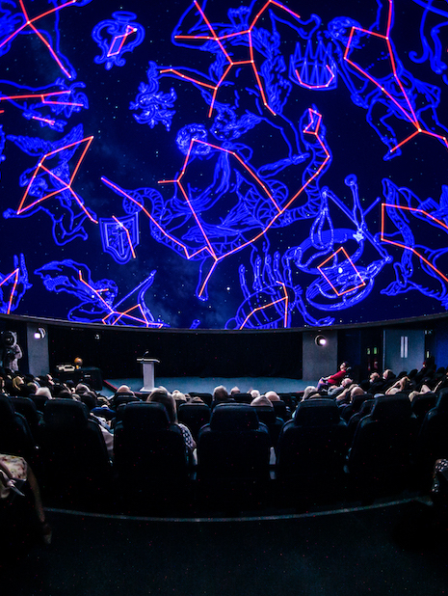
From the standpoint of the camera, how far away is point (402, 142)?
10.1 meters

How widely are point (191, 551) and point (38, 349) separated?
12.9 m

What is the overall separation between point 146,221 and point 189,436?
9043 millimetres

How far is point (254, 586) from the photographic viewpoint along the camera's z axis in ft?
6.55

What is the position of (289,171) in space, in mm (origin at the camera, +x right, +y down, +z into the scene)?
(2051, -3968, 11137)

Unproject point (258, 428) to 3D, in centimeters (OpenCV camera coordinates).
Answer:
(27, 101, 276)

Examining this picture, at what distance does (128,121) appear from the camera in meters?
10.9

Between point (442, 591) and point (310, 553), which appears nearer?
point (442, 591)

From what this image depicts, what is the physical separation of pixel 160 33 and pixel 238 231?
569 centimetres

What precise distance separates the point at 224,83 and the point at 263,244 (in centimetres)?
484

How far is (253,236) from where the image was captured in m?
11.5

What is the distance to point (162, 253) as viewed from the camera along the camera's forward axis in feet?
38.0

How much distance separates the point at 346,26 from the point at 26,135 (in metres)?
9.02

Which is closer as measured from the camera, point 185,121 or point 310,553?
point 310,553

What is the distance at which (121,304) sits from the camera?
1160 cm

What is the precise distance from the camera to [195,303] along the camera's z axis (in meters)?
11.9

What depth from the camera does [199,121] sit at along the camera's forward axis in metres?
10.9

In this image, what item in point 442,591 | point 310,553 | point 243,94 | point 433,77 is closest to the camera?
point 442,591

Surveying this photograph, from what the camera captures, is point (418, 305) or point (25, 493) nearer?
point (25, 493)

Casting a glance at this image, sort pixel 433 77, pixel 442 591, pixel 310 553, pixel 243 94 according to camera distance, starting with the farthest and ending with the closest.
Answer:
pixel 243 94, pixel 433 77, pixel 310 553, pixel 442 591

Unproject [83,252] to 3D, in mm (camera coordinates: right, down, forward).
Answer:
(-4469, -1456, 11310)

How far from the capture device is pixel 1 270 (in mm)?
10665

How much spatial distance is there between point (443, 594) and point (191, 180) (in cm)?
1106
